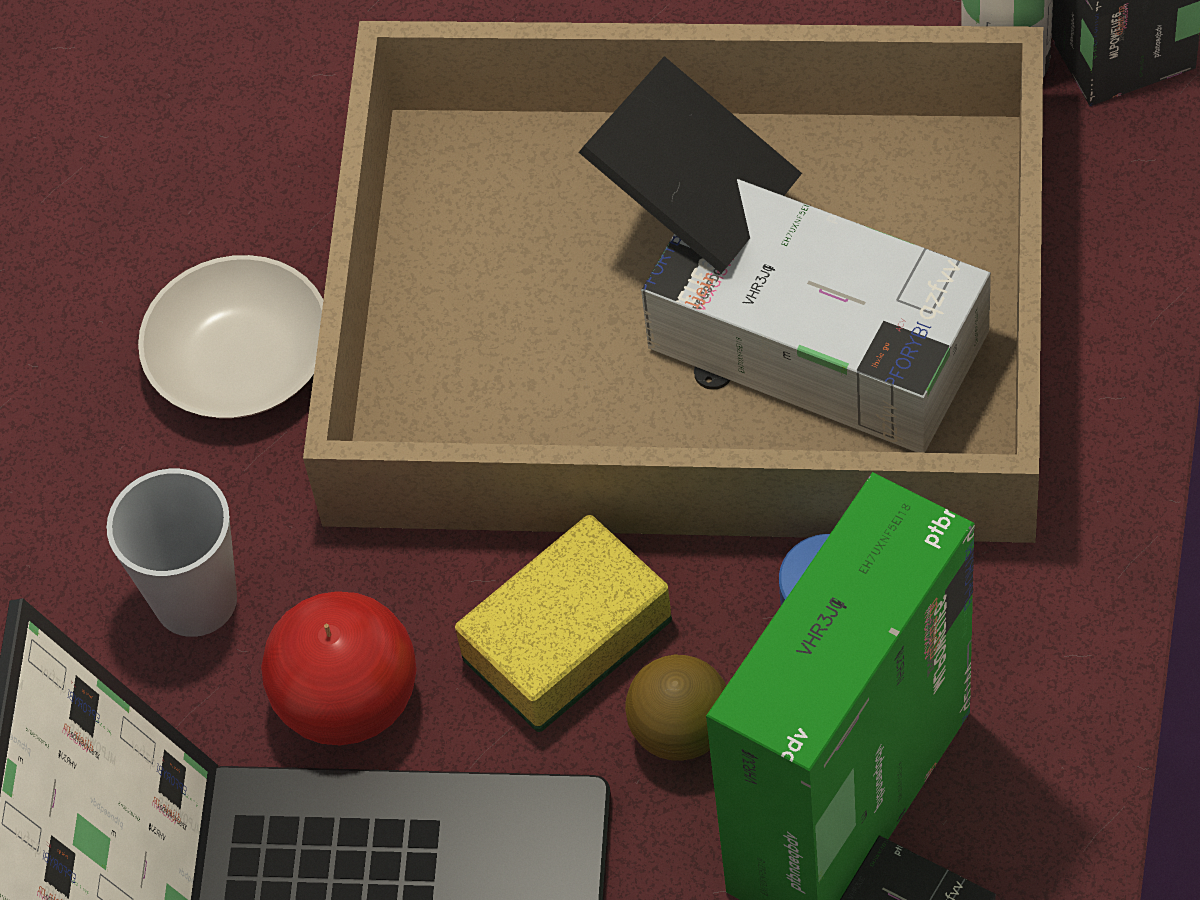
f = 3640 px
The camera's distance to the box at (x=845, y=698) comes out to 175 centimetres.
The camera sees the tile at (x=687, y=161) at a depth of 206 centimetres.
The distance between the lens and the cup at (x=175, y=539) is 203 centimetres.
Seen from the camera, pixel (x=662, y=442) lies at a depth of 207 centimetres.
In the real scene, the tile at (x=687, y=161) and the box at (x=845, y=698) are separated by 43 centimetres, point to point.
